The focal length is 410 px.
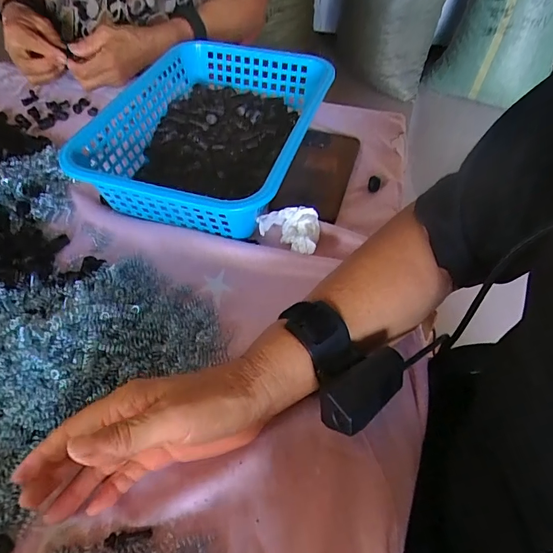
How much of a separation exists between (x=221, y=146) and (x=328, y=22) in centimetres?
161.9

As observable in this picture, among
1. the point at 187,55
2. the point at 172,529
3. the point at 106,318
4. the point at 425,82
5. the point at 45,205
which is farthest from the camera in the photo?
the point at 425,82

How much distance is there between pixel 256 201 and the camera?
357 mm

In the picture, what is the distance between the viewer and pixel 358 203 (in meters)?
0.478

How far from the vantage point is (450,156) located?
1.644 meters

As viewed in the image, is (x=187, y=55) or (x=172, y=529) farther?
(x=187, y=55)

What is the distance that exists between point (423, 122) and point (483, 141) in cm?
146.9

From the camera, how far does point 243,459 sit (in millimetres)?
292

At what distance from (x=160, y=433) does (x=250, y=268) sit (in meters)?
0.208

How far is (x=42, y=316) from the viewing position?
34.9 cm

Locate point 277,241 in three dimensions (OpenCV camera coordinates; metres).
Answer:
(0.001, -0.038, 0.432)

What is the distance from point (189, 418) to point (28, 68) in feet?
2.111

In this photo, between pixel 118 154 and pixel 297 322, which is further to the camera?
pixel 118 154

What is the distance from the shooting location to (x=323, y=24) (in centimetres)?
173.8

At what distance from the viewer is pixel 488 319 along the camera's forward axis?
0.374m

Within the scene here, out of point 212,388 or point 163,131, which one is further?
point 163,131

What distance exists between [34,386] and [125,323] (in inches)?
3.13

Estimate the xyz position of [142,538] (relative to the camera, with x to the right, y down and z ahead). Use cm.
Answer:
(-8.9, 17.5, 27.0)

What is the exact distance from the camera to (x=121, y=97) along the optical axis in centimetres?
44.8

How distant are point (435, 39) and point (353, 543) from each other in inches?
68.57

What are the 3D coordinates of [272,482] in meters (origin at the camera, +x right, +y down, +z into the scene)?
(-0.003, 0.148, 0.290)

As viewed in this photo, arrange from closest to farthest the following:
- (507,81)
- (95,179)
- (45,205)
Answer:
(95,179), (45,205), (507,81)

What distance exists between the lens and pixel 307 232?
42.2 centimetres
